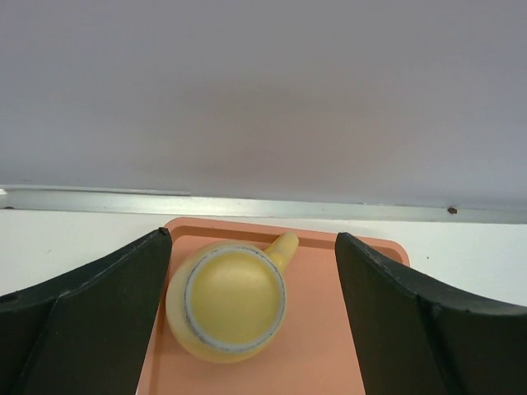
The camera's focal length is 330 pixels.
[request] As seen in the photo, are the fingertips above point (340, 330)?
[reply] yes
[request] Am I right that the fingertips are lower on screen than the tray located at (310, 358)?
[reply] no
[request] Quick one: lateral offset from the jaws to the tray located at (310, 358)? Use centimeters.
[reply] 4.6 centimetres right
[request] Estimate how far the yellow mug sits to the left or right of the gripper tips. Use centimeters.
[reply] 1.4 centimetres left
